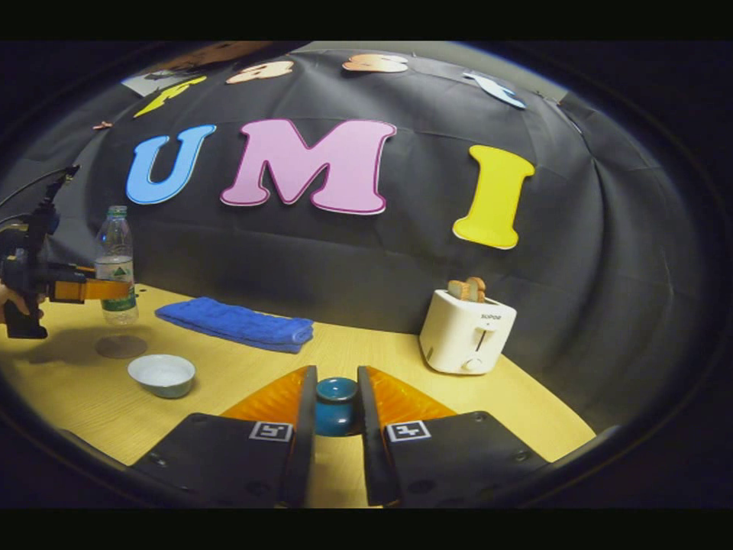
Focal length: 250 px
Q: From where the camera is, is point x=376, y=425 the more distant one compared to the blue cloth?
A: no
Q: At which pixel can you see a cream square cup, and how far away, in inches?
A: I can't answer that: there isn't a cream square cup in the photo.
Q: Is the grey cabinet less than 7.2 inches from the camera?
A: I don't see the grey cabinet anywhere in the frame.
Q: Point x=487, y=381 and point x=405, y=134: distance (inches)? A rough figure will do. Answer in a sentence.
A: A straight line from point x=487, y=381 to point x=405, y=134 would be 26 inches long.
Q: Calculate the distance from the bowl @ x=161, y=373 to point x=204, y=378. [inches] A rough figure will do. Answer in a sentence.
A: In the real scene, the bowl @ x=161, y=373 and point x=204, y=378 are separated by 3 inches, point to point.
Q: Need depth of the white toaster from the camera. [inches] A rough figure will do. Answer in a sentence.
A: The white toaster has a depth from the camera of 14 inches.
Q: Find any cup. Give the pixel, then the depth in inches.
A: x=334, y=406, 4 inches
